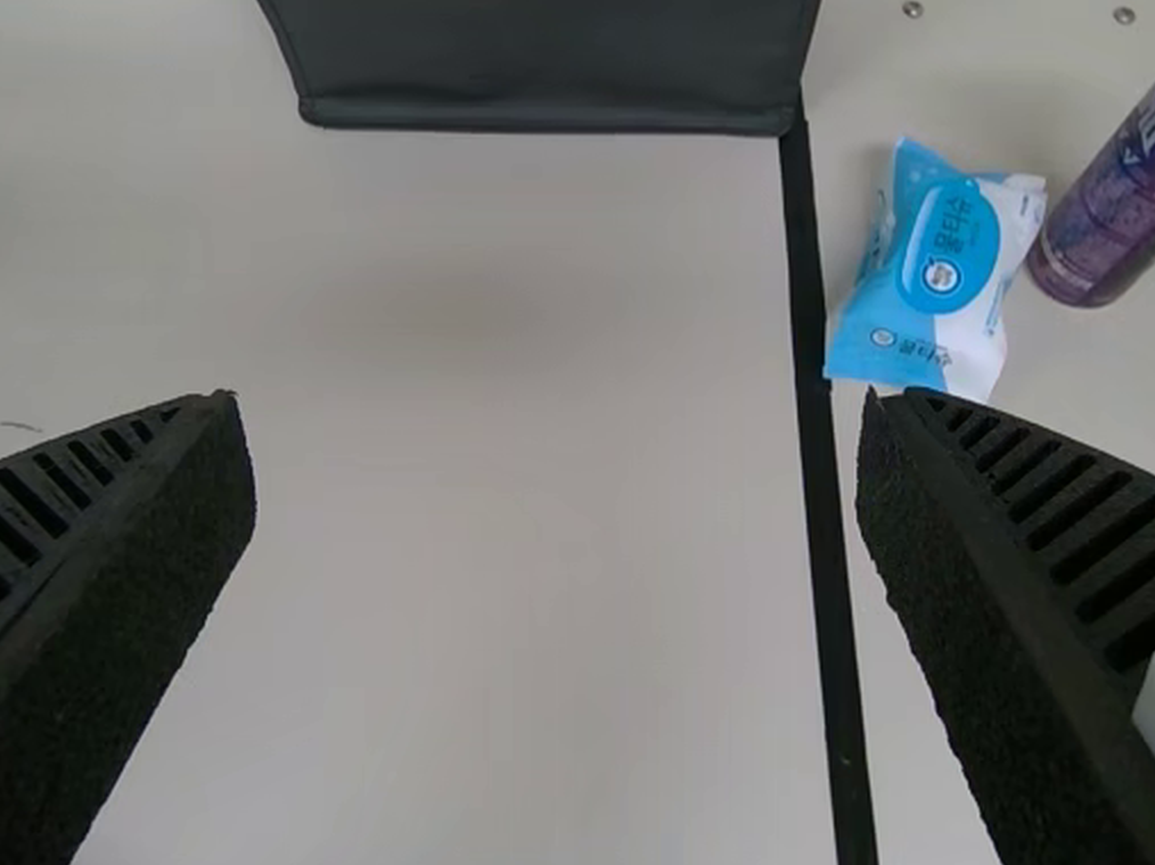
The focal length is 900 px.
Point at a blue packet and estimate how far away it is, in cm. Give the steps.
Location: (921, 324)
Opposite edges: (866, 257), (1004, 297)
Span in the image = √((1004 - 866)² + (297 - 257)²) = 144 px
Physical span ≈ 7.0 cm
Distance = focal length · physical span / span in the image = 900 · 7.0 / 144 = 43.8 cm
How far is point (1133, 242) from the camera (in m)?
0.432
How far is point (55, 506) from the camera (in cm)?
8.6
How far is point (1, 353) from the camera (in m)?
0.471
